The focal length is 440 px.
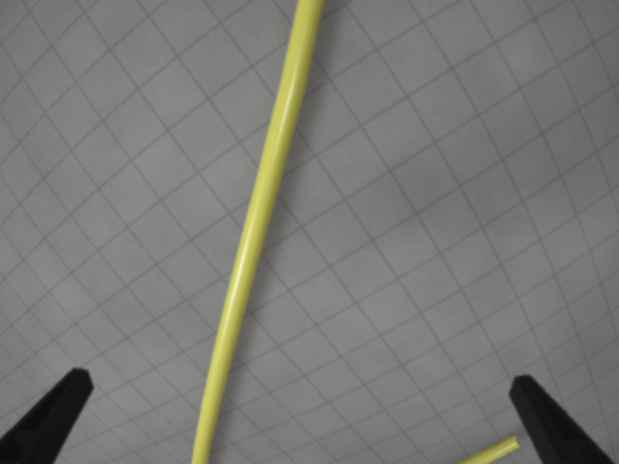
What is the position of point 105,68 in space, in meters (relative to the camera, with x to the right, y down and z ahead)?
(-0.058, -0.047, 0.112)

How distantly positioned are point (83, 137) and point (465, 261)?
0.121 metres

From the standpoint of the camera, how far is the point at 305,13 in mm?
100

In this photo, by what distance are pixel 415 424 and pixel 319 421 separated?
0.036 m

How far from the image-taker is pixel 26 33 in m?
0.108

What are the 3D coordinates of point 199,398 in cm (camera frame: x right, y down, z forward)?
(-4.0, 6.1, 15.2)

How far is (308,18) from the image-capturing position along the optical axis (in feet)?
0.331

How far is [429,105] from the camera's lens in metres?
0.114

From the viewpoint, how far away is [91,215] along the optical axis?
12.8 centimetres

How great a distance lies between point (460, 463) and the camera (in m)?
0.157

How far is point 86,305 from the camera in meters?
0.140

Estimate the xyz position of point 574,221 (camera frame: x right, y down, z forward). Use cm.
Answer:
(8.4, -0.3, 12.3)

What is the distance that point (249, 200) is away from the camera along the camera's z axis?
0.409ft

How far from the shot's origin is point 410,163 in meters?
0.119
